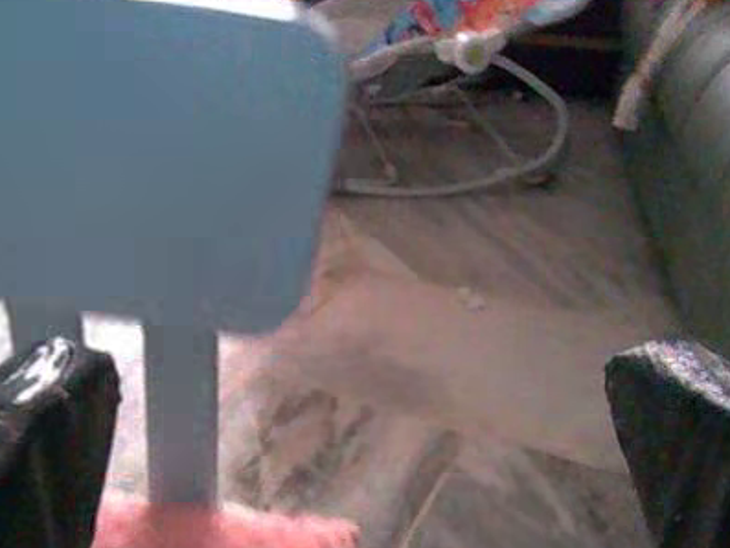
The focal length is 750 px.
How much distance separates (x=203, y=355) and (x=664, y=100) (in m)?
0.994

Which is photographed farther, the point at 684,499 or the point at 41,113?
the point at 41,113

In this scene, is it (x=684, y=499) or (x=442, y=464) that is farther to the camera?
(x=442, y=464)

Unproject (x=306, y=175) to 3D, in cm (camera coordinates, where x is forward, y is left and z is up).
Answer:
(38.9, 3.2, 5.0)

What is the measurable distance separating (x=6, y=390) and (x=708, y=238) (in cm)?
104.1

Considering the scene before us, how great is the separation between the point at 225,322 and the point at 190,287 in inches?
1.15

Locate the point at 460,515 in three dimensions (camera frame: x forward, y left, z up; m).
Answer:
(0.902, -0.114, -0.295)

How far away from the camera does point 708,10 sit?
118.2cm

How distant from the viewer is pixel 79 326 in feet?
1.488

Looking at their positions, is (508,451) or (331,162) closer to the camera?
(331,162)

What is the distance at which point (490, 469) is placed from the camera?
957mm

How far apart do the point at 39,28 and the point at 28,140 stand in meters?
0.060

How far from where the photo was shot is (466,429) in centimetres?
100.4

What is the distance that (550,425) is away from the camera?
1.024m

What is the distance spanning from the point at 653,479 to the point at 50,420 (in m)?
0.071

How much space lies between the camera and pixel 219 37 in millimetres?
361

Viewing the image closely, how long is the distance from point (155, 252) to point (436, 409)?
0.677 meters

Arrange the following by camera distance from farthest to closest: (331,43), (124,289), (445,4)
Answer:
1. (445,4)
2. (124,289)
3. (331,43)

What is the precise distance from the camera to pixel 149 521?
442mm

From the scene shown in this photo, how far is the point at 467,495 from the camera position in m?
0.925

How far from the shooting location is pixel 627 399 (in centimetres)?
10.0

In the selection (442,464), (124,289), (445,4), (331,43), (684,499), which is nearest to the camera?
(684,499)

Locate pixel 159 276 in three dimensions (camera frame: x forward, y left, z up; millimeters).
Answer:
(425, 120, -2)
